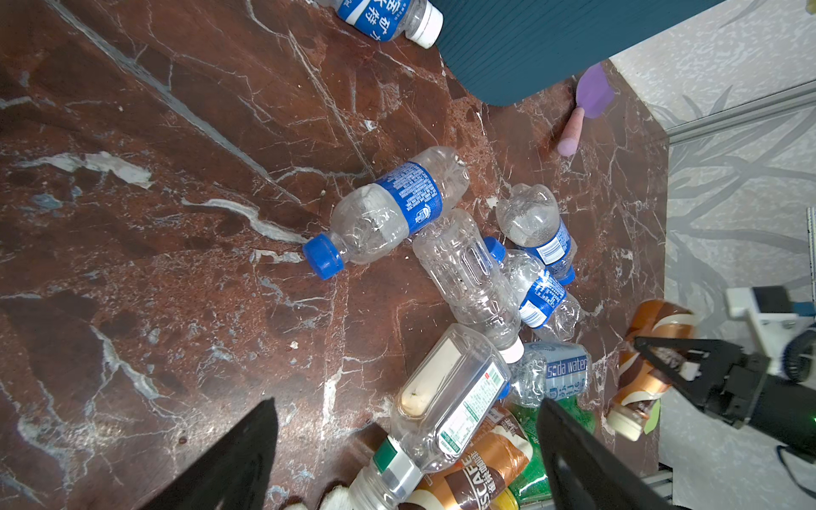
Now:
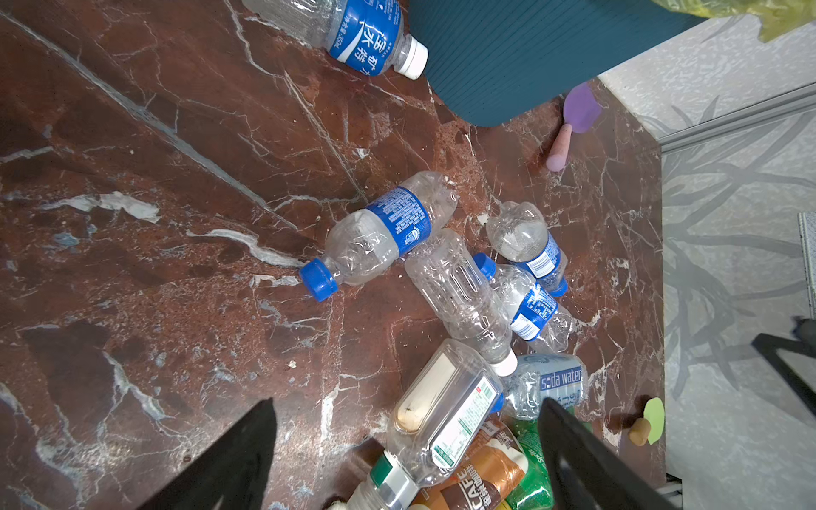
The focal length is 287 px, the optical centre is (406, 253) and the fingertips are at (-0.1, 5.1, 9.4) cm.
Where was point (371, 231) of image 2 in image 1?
[381, 206]
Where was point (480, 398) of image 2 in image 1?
[488, 384]
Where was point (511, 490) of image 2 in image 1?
[515, 477]
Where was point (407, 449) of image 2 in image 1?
[411, 434]
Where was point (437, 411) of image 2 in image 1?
[444, 396]
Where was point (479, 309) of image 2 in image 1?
[488, 293]
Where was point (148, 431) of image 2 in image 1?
[141, 411]
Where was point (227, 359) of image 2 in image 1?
[225, 338]
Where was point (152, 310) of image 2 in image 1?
[144, 283]
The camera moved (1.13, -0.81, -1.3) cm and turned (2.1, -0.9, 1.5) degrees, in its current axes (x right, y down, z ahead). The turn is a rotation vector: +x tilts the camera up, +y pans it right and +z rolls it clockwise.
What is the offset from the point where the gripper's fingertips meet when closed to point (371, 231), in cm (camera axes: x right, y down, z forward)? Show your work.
Match in image 1: (381, 206)
Lens distortion: small, but non-square pixels can throw off triangulation
Depth by eye ≈ 23.2 cm
Right of the camera = (x − centre x) × depth / focal length = (371 − 406) × 23.2 / 287 = -2.8 cm
Down from the camera = (y − centre y) × depth / focal length = (231 − 253) × 23.2 / 287 = -1.8 cm
From the fingertips = (right, down, depth) − fingertips = (-2.8, -1.8, 23.2) − (-0.1, 5.1, 9.4) = (-2.7, -6.9, 13.8) cm
Between the fingers? no
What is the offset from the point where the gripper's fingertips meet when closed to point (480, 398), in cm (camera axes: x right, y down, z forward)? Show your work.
Match in image 1: (488, 384)
Lens distortion: small
Without the rotation = (488, 384) rotated by (-2.1, 0.9, -1.5) degrees = (498, 395)
Parallax in x = 498 − 480 = 18 px
Pixels from centre = 498 − 406 = 92 px
Depth = (focal length × move right − pixels from centre × move ahead) / parallax = (287 × 1.13 − 92 × (-1.3)) / 18 = (324.31 − (-119.6)) / 18 = 443.91 / 18 = 24.7 cm
Right of the camera ≈ 6.4 cm
Down from the camera ≈ 11.6 cm
From the fingertips = (right, down, depth) − fingertips = (6.4, 11.6, 24.7) − (-0.1, 5.1, 9.4) = (6.5, 6.5, 15.3) cm
Between the fingers? no
